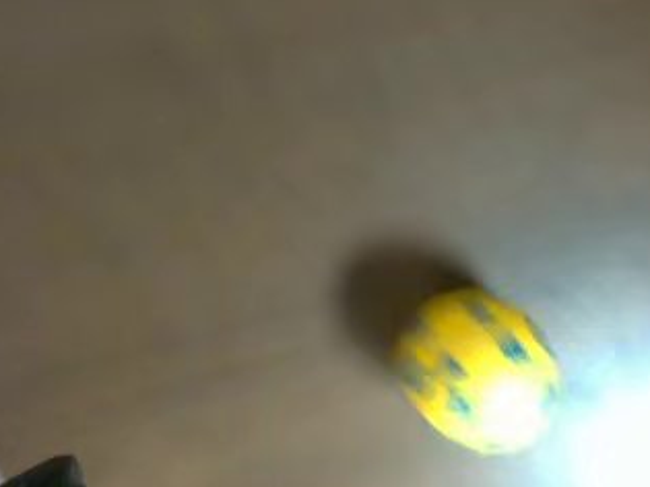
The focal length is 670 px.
sensor-to-yellow lettered ball distance: 10.5 in
object width the yellow lettered ball: 2.9 in
